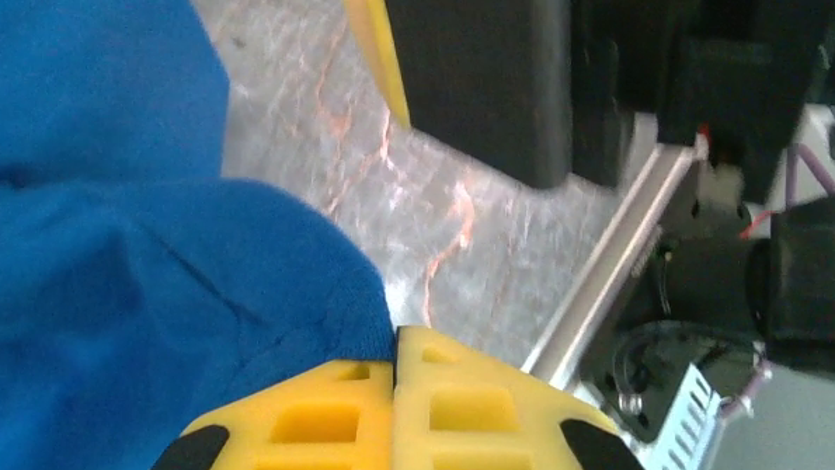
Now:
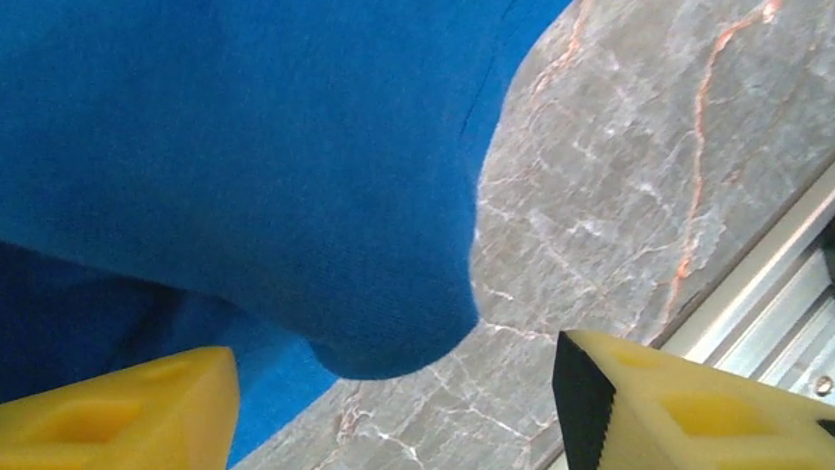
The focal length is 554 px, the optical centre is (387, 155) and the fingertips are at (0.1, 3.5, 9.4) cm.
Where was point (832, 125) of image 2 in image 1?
[550, 294]
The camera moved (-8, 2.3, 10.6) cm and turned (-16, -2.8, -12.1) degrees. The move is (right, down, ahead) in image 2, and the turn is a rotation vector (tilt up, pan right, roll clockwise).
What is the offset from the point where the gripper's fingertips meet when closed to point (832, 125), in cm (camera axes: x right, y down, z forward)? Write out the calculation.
Same point in image 1: (550, 294)
Lens distortion: small
Without the rotation = (550, 294) rotated by (16, 2.8, 12.1) degrees = (557, 171)
Disparity in x = 557 - 832 = -275 px
Pixels from centre = 557 - 387 = 170 px
Depth = (focal length * move right - pixels from centre * move ahead) / disparity = (554 * (-8) - 170 * 10.6) / (-275) = (-4432 - 1802) / (-275) = -6234 / (-275) = 22.7 cm
Right of the camera: about 18.5 cm
Down from the camera: about -1.3 cm
Offset = (right, down, depth) - fingertips = (18.5, -1.3, 22.7) - (0.1, 3.5, 9.4) = (18.4, -4.8, 13.3) cm
Is that point where the fingertips would close? no
